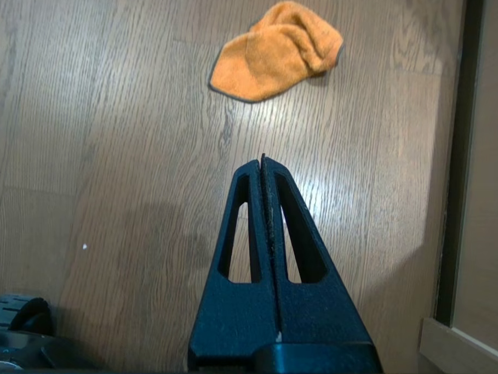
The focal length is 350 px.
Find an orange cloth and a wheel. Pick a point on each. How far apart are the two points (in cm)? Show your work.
Orange cloth: pixel (288, 49), depth ~ 58.8 cm
Wheel: pixel (18, 312), depth ~ 49.0 cm
Difference across the image ~ 56.9 cm
Depth difference = 58.8 - 49.0 = 9.8 cm
Distance = sqrt(difference across the image**2 + depth difference**2) = sqrt(56.9**2 + 9.8**2) = 57.7 cm
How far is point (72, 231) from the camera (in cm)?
59.8
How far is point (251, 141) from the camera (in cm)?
60.5
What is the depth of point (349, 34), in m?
0.620
